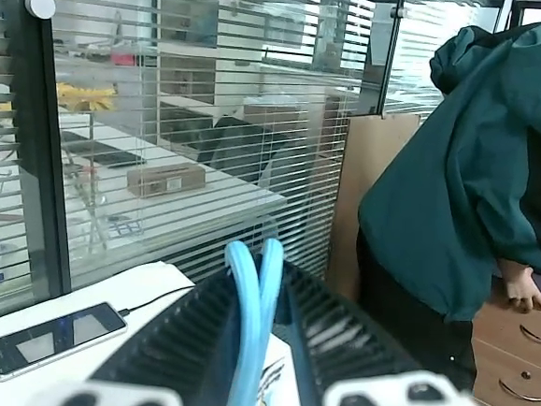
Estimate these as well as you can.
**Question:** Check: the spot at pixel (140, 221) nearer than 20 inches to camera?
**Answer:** nope

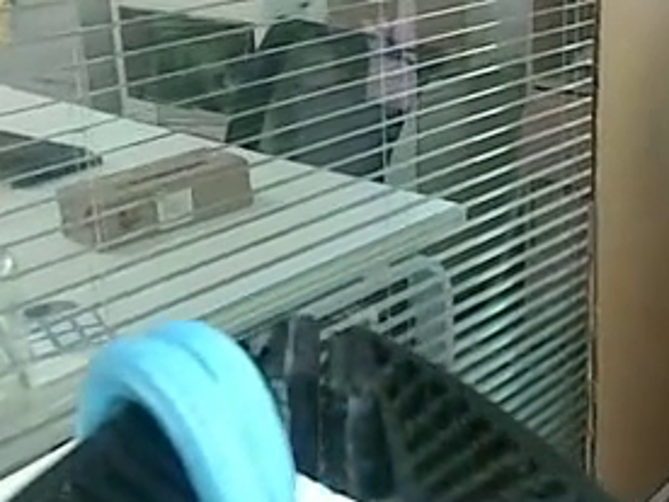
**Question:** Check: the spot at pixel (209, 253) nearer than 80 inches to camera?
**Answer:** yep

